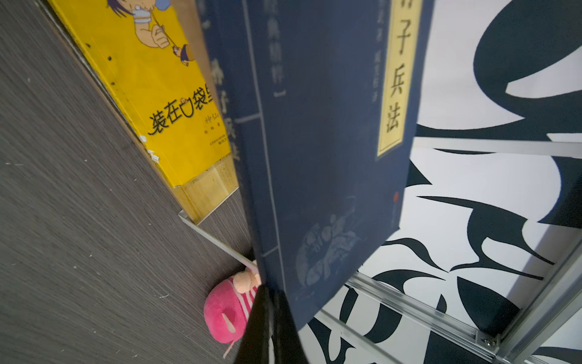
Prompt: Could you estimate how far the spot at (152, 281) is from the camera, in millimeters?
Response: The depth of the spot at (152, 281) is 264 mm.

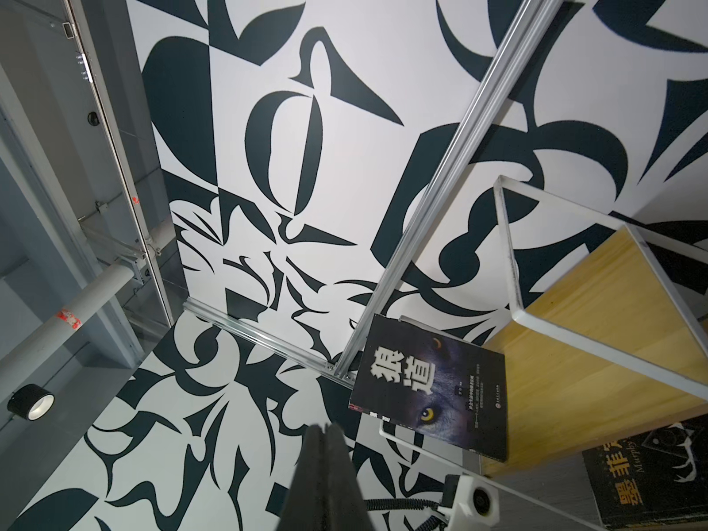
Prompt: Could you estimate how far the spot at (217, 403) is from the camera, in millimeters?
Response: The depth of the spot at (217, 403) is 792 mm.

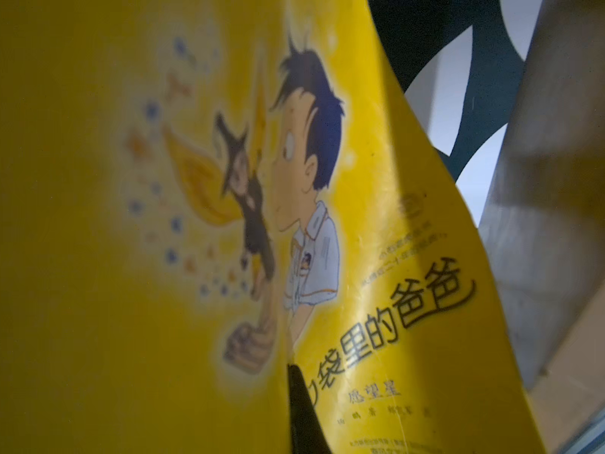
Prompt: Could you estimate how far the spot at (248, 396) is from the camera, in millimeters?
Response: The depth of the spot at (248, 396) is 61 mm.

